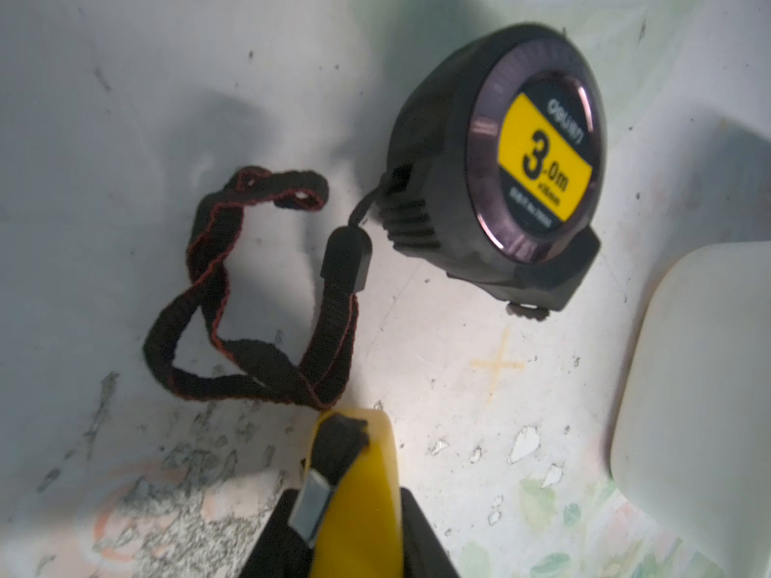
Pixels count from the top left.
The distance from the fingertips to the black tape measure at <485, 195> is 8.3 cm.
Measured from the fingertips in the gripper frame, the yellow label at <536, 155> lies 4.4 cm right, 8.4 cm up and 2.0 cm forward.
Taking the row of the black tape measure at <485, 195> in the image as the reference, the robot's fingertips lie below it.
